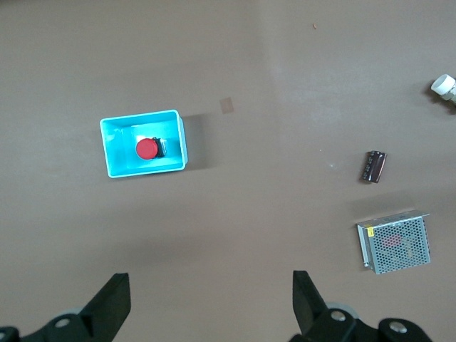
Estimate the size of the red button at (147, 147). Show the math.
Actual size: about 3.7 cm
Opposite edges: (147, 138), (147, 159)
Size in pixels = 159 - 138 = 21 px
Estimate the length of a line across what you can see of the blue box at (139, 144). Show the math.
Actual size: about 15.1 cm
Opposite edges: (104, 149), (184, 139)
Size in pixels = sqrt((184 - 104)^2 + (149 - 139)^2) = 81 px
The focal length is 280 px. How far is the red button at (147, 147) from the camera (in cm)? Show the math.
Depth = focal length * actual size / size in pixels = 280 * 3.7 / 21 = 49.3 cm
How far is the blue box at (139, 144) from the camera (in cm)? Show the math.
Depth = focal length * actual size / size in pixels = 280 * 15.1 / 81 = 52.2 cm
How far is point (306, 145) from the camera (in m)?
0.56
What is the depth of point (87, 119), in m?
0.57
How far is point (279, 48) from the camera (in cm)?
54.6
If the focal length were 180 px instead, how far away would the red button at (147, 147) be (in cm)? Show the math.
Depth = focal length * actual size / size in pixels = 180 * 3.7 / 21 = 31.7 cm
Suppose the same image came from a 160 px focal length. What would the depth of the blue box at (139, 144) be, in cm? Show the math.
Depth = focal length * actual size / size in pixels = 160 * 15.1 / 81 = 29.8 cm
